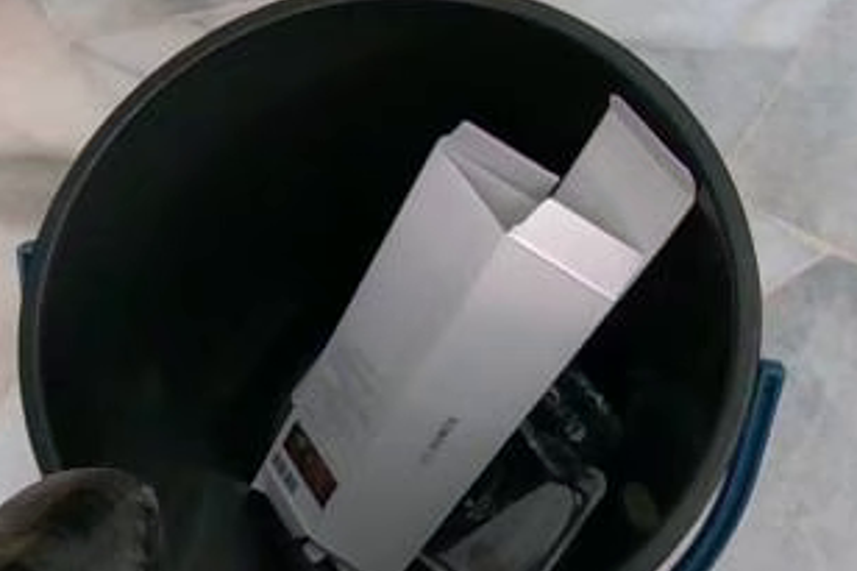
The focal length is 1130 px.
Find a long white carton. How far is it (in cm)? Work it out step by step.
Location: (452, 369)
Edge pixels: (369, 268), (537, 401)
Size in pixels = √((537 − 369)² + (401 − 268)²) = 214 px
Real size ≈ 10.4 cm
Depth = focal length × real size ÷ size in pixels = 1130 × 10.4 ÷ 214 = 54.9 cm
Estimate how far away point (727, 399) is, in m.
0.430
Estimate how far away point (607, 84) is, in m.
0.468
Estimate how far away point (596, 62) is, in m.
0.461
